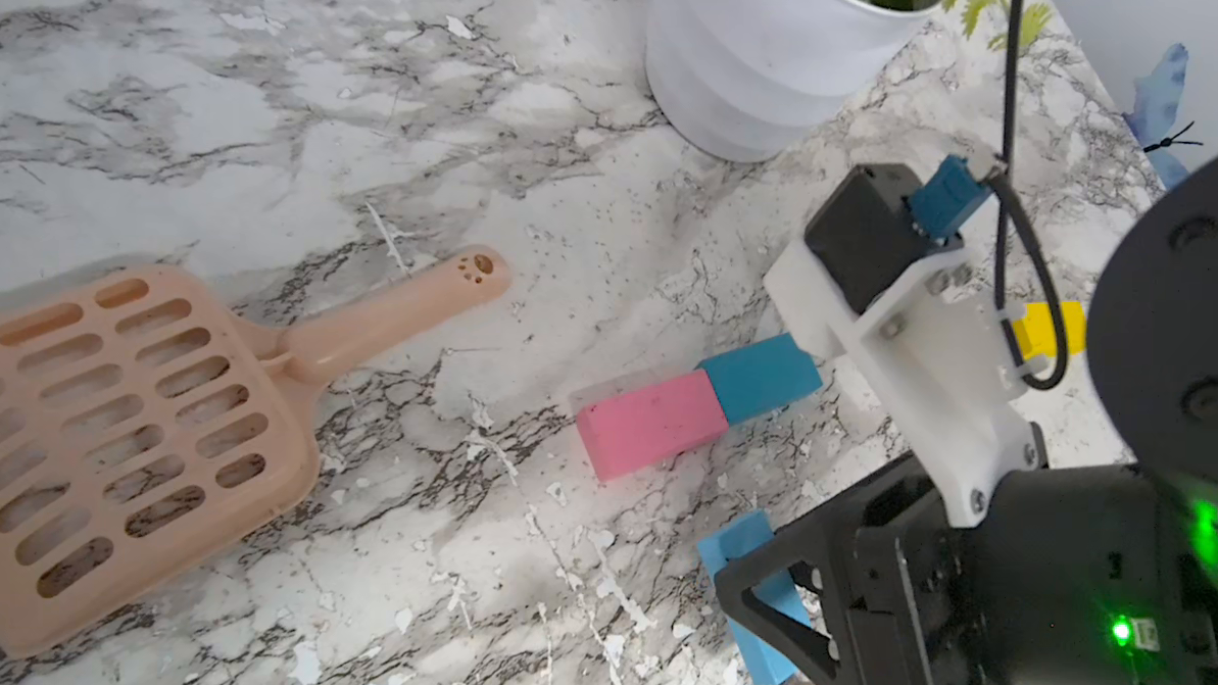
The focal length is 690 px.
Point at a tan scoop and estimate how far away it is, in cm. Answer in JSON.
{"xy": [110, 434], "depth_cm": 20.6}
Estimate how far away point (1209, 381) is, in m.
0.086
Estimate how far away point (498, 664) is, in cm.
25.3
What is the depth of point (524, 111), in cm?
32.9
